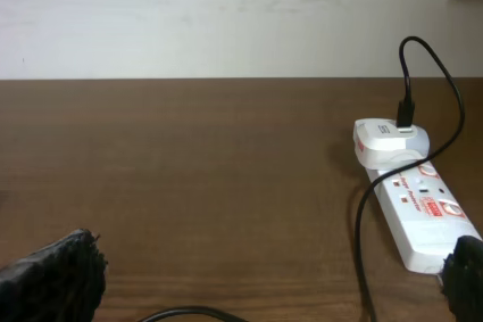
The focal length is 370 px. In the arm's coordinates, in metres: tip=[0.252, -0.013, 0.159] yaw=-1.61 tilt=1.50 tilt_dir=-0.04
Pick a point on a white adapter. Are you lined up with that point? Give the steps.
White adapter: pixel (429, 221)
Going straight down, the gripper lands: below the image
Offset right in the image ≈ 0.128 m
Offset up in the image ≈ 0.162 m
Image right, in the arm's axes = (cos(yaw), sin(yaw)) = (cos(-1.61), sin(-1.61)) = (-0.039, -0.999)
Image up, in the arm's axes = (-sin(yaw), cos(yaw)) = (0.999, -0.039)
Move = offset right × image right + offset up × image up = 0.128 × (-0.039, -0.999) + 0.162 × (0.999, -0.039) = (0.157, -0.134) m
New position = tip + move = (0.252, -0.013) + (0.157, -0.134) = (0.409, -0.147) m
Length of the move = √(0.157² + (-0.134)²) = 0.206 m
Lined up (within 0.02 m)? 0.206 ≥ 0.02, so no
